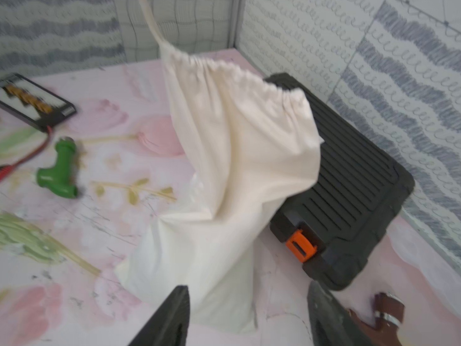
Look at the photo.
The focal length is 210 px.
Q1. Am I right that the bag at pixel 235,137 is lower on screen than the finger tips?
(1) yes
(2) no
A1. 2

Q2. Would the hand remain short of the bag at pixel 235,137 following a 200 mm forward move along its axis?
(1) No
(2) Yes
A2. 1

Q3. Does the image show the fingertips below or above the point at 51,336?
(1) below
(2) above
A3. 2

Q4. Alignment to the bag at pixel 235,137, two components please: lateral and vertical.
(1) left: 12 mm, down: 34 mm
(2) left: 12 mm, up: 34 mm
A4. 2

